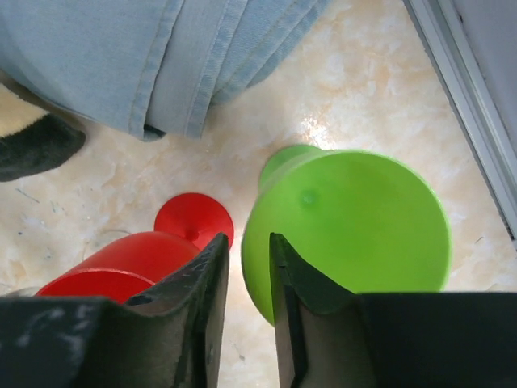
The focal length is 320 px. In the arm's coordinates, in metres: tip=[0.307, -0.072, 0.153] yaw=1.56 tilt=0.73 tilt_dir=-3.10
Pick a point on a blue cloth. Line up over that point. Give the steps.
Blue cloth: at (128, 65)
Where the gripper would land: (250, 239)
Offset right in the picture: about -0.095 m
Offset up in the picture: about 0.103 m
Picture right, in the arm's axes = (cos(yaw), sin(yaw)) = (cos(1.56), sin(1.56)) = (0.011, 1.000)
Picture up, in the arm's axes = (-sin(yaw), cos(yaw)) = (-1.000, 0.011)
Move = offset right * picture right + offset up * picture up = -0.095 * (0.011, 1.000) + 0.103 * (-1.000, 0.011) = (-0.104, -0.094) m
New position = tip + move = (0.307, -0.072) + (-0.104, -0.094) = (0.203, -0.166) m
Length of the move = sqrt((-0.104)^2 + (-0.094)^2) = 0.140 m
Lined up before moving (within 0.02 m)? 0.140 >= 0.02, so no
